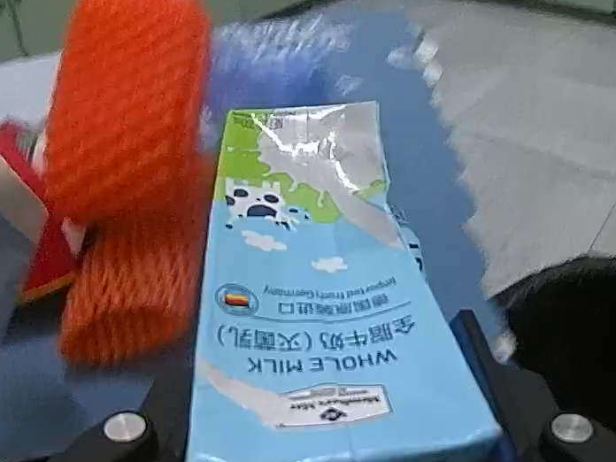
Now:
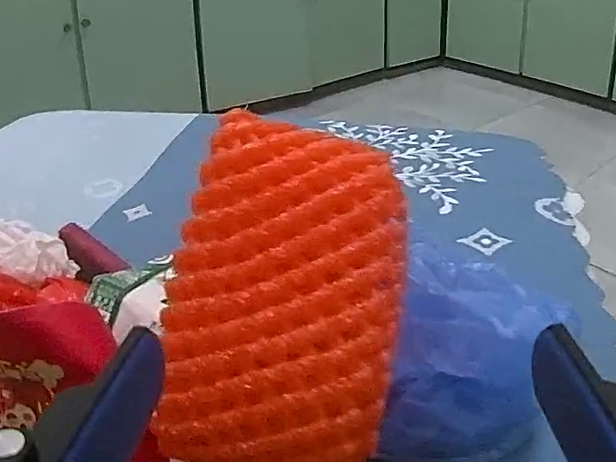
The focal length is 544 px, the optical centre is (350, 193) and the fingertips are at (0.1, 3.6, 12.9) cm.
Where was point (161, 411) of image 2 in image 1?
[50, 176]
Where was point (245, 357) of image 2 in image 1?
[94, 128]
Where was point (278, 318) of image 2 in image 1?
[114, 98]
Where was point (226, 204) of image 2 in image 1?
[83, 40]
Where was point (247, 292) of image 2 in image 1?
[101, 83]
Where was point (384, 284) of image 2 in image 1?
[185, 63]
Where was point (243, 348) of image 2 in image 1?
[93, 123]
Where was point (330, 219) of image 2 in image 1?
[150, 32]
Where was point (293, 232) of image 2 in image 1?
[125, 46]
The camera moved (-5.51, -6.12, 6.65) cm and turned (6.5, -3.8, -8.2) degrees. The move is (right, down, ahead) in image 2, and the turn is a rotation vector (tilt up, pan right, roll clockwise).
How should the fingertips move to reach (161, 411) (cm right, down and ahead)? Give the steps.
Match in image 1: (50, 176)
Lens distortion: too large to triangulate
Depth by eye ≈ 13.5 cm
Right of the camera ≈ -5.2 cm
Down from the camera ≈ 6.0 cm
Offset = (right, down, depth) − fingertips = (-5.2, 6.0, 13.5) − (0.1, 3.6, 12.9) = (-5.3, 2.4, 0.6) cm
Between the fingers? no
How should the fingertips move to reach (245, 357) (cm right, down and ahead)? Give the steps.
Match in image 1: (94, 128)
Lens distortion: too large to triangulate
Depth by eye ≈ 13.5 cm
Right of the camera ≈ -2.7 cm
Down from the camera ≈ 4.3 cm
Offset = (right, down, depth) − fingertips = (-2.7, 4.3, 13.5) − (0.1, 3.6, 12.9) = (-2.8, 0.7, 0.6) cm
Between the fingers? maybe
